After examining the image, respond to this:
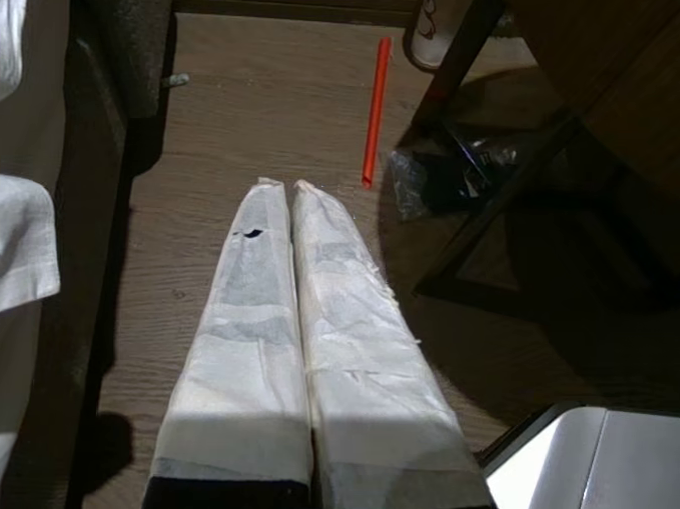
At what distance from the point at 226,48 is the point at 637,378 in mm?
687

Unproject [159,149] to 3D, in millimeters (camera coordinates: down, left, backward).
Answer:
(-141, 243, -842)

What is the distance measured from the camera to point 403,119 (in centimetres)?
90.8

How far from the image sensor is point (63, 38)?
45.6 centimetres

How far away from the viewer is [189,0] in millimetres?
894

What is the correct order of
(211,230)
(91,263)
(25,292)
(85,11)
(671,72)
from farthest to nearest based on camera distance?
(211,230) > (91,263) > (85,11) > (671,72) > (25,292)

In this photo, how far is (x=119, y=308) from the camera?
0.765m

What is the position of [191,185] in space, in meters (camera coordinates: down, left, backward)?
(-0.090, 0.195, -0.830)

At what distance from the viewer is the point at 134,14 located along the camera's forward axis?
55.9 cm

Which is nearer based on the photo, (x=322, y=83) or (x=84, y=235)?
(x=84, y=235)

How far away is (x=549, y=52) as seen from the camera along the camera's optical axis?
38.9cm

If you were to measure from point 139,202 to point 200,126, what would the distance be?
0.137 m

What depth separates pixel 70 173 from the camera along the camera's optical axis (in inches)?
19.95

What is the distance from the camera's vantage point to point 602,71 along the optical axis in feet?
1.181

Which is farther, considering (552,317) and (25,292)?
(552,317)

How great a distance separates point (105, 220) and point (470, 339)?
18.30 inches

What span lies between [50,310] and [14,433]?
0.126 m

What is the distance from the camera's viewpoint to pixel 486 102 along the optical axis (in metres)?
0.949

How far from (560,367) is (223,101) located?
0.550 metres

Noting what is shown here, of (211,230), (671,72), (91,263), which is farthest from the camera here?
(211,230)

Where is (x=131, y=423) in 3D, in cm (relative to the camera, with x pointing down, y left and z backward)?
(19.7, 24.1, -72.5)

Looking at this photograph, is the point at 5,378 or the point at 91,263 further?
the point at 91,263

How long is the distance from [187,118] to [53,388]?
1.501ft
